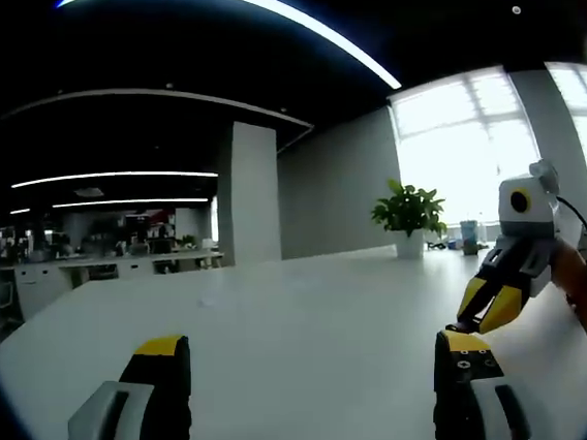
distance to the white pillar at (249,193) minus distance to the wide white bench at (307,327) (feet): 6.9
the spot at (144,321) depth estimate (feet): 0.9
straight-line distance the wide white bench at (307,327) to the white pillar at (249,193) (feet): 7.3
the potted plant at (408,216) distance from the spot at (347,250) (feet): 6.1
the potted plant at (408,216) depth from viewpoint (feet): 2.7
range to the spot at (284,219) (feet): 11.5
